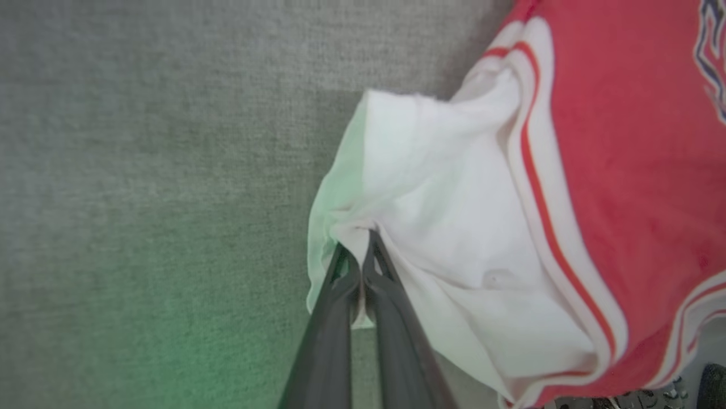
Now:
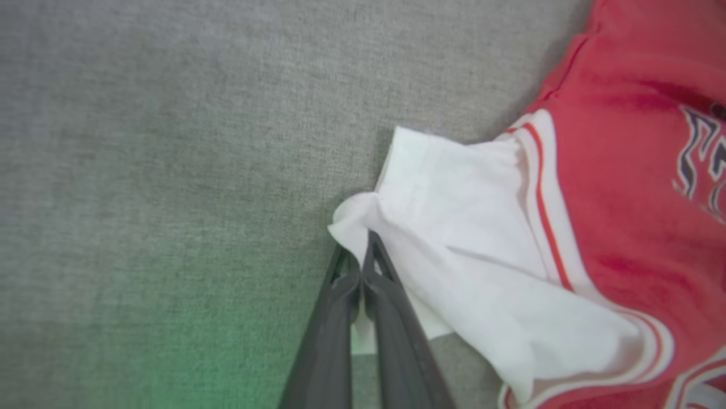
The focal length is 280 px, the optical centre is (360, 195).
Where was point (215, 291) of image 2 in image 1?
[142, 262]
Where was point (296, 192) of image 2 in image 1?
[215, 136]
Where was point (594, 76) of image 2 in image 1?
out of view
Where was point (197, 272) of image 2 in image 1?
[116, 244]
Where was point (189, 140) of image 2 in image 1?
[68, 86]
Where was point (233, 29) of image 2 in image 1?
out of view
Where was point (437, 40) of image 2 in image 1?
out of view
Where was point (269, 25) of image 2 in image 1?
out of view
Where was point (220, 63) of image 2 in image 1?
out of view
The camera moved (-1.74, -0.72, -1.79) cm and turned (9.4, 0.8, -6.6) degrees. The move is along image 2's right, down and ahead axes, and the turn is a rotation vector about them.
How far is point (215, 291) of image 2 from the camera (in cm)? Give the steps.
In image 1: (142, 262)
Lens distortion: small
With the camera's turn undone = (142, 262) rotated by (-9.4, -0.8, 6.6) degrees = (116, 286)
Disparity in x = 116 - 215 = -99 px
Pixels from centre = 116 - 360 = -244 px
Depth = (focal length * move right - pixels from centre * move ahead) / disparity = (280 * (-1.74) - (-244) * (-1.79)) / (-99) = (-487.2 - 436.76) / (-99) = -923.96 / (-99) = 9.3 cm
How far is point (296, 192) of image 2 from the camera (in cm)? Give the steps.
In image 1: (215, 136)
Lens distortion: small
With the camera's turn undone = (215, 136) rotated by (-9.4, -0.8, 6.6) degrees = (219, 166)
Disparity in x = 219 - 296 = -77 px
Pixels from centre = 219 - 360 = -141 px
Depth = (focal length * move right - pixels from centre * move ahead) / disparity = (280 * (-1.74) - (-141) * (-1.79)) / (-77) = (-487.2 - 252.39) / (-77) = -739.59 / (-77) = 9.6 cm
